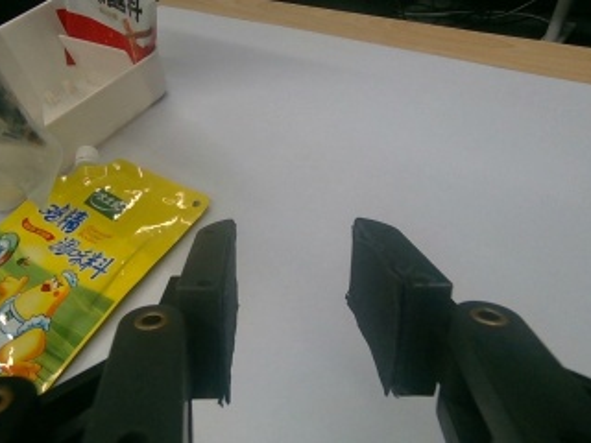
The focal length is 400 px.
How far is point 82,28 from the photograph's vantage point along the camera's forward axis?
1.327 ft

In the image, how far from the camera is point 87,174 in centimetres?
32.4

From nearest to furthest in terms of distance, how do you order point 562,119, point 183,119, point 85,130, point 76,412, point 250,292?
1. point 76,412
2. point 250,292
3. point 562,119
4. point 85,130
5. point 183,119

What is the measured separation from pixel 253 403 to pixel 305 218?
0.127 metres

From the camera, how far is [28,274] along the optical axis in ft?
0.847

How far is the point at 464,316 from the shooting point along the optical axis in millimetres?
70

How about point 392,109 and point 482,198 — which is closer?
point 482,198

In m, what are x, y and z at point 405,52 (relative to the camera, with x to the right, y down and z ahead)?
(0.108, -0.168, 0.409)

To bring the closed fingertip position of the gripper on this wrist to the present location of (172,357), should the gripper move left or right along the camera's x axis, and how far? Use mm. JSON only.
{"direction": "left", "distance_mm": 17}

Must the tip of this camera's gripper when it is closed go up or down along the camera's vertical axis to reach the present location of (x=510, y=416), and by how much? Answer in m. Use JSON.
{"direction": "down", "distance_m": 0.017}

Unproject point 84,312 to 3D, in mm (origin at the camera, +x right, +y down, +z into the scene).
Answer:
(-134, 58, 243)

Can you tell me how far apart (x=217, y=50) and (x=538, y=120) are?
1.104ft

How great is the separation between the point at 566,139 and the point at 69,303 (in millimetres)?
362

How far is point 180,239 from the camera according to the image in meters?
0.283

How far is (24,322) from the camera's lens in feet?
0.773

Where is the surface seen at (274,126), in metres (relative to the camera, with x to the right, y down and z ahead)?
(-0.020, -0.085, 0.360)

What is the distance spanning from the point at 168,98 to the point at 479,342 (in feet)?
1.348

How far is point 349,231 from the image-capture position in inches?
10.80

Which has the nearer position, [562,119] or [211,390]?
[211,390]

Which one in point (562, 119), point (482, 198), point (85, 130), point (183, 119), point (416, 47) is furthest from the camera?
point (416, 47)

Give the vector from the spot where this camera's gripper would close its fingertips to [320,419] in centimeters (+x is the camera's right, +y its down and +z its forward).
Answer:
(1.3, 9.2, 8.8)

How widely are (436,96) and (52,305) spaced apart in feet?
1.114

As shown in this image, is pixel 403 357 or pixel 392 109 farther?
pixel 392 109

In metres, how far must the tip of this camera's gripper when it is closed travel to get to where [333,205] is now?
0.182

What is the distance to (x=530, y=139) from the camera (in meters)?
0.310

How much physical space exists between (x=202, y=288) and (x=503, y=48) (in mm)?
457

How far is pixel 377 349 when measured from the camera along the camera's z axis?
0.085 metres
